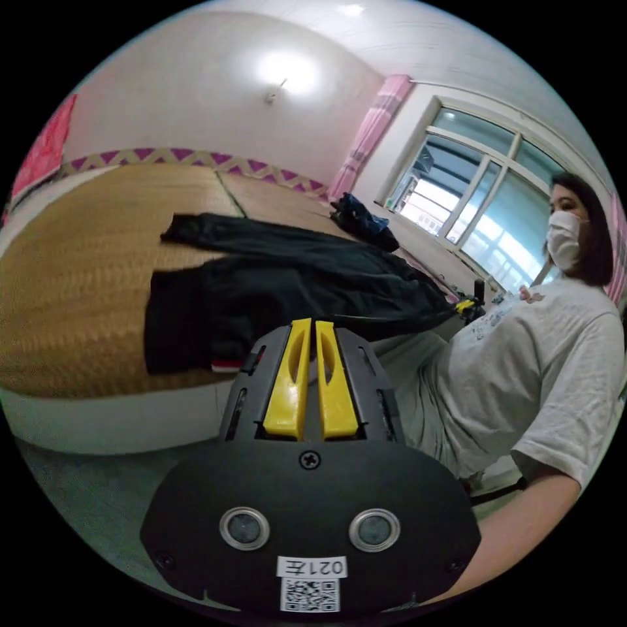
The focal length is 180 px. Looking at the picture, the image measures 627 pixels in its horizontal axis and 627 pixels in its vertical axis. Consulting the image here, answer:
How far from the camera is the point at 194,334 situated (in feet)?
0.560

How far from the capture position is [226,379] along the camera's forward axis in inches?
7.06

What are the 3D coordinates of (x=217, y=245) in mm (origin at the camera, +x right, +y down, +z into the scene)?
(-179, -135, 291)

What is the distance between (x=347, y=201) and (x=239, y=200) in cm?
52.4

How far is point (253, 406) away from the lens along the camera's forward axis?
67mm

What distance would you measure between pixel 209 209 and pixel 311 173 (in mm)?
2001

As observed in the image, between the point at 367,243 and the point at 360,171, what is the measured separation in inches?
63.93

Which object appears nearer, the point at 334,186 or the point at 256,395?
the point at 256,395

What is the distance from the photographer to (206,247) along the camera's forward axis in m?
0.283

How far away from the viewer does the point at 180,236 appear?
27.0 centimetres

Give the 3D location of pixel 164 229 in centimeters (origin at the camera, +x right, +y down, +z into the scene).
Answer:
(-33.4, -19.8, 29.4)

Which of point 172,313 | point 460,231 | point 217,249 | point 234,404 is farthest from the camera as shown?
point 460,231

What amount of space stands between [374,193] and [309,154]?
88.2cm

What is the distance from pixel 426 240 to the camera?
1432mm

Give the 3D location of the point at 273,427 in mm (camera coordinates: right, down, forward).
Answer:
(-16, 40, 61)

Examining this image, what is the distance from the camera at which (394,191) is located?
1.635 m

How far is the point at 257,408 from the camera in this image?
0.217 feet

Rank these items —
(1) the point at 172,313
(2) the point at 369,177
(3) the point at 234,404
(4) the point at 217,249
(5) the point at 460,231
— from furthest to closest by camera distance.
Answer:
1. (2) the point at 369,177
2. (5) the point at 460,231
3. (4) the point at 217,249
4. (1) the point at 172,313
5. (3) the point at 234,404

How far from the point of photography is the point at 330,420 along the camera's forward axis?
63mm

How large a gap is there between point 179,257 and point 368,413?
0.335 meters

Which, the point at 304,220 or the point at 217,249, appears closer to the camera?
the point at 217,249

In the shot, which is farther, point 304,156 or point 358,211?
point 304,156

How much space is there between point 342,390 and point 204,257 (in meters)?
0.310
